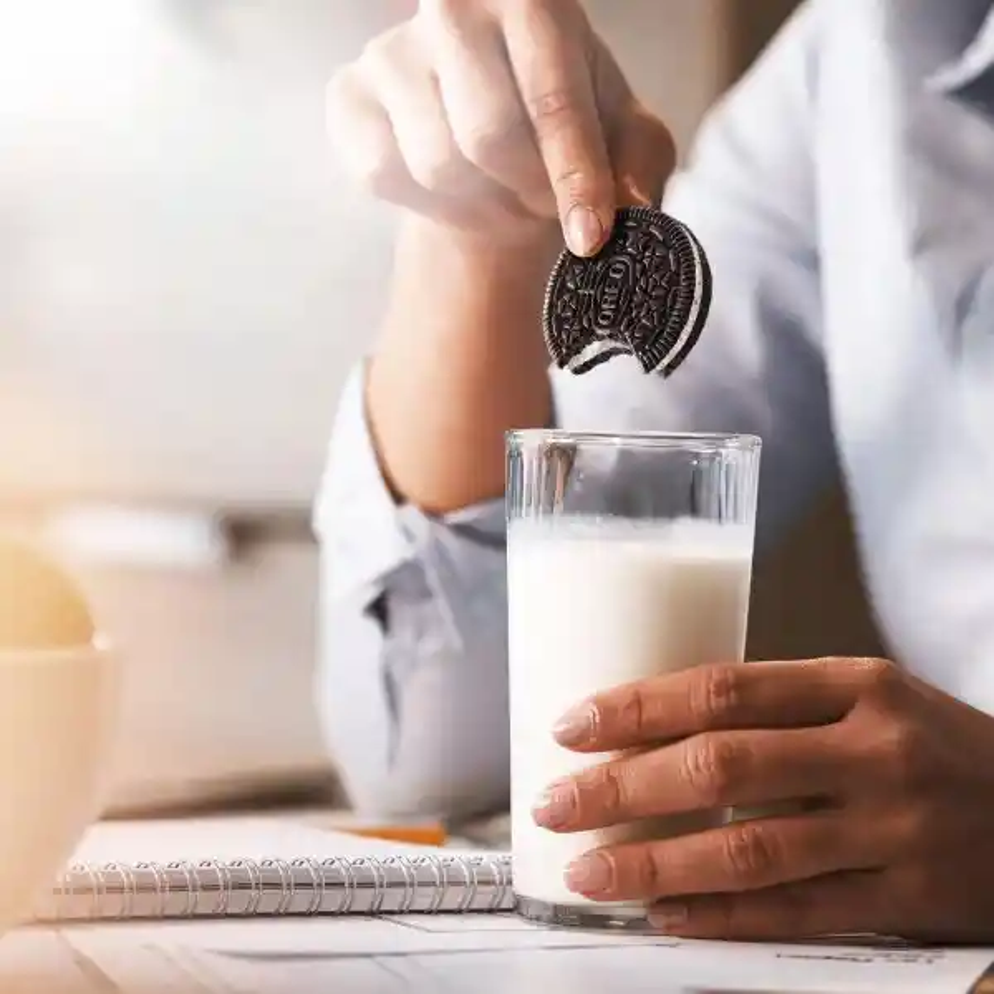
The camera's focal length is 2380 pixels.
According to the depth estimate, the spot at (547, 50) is 712 millimeters from the camera.
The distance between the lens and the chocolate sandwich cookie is 625 millimeters.
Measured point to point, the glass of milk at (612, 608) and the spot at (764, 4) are 345 millimeters apart.
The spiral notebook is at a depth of 573 millimeters.
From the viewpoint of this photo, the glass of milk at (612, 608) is 566 millimeters away.
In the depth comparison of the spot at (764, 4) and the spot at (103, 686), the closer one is the spot at (103, 686).
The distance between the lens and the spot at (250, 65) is 778 millimeters.
